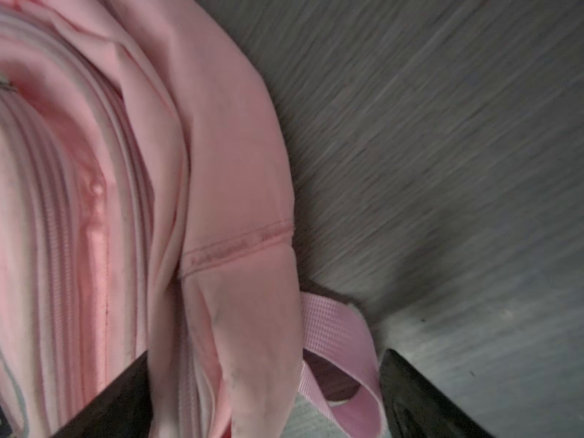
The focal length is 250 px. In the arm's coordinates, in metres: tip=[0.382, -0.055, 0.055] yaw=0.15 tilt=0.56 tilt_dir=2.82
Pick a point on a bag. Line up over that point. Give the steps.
Bag: at (115, 206)
Spot straight below the gripper: (271, 359)
Error right in the image ≈ -0.065 m
Error up in the image ≈ 0.052 m
Image right, in the arm's axes = (cos(yaw), sin(yaw)) = (cos(0.15), sin(0.15)) = (0.989, 0.149)
Image up, in the arm's axes = (-sin(yaw), cos(yaw)) = (-0.149, 0.989)
Move = error right × image right + error up × image up = -0.065 × (0.989, 0.149) + 0.052 × (-0.149, 0.989) = (-0.072, 0.042) m
Goal = tip + move = (0.382, -0.055) + (-0.072, 0.042) = (0.310, -0.013) m
Length of the move = √((-0.072)² + 0.042²) = 0.083 m
Lined up already (within 0.02 m)? 0.083 ≥ 0.02, so no
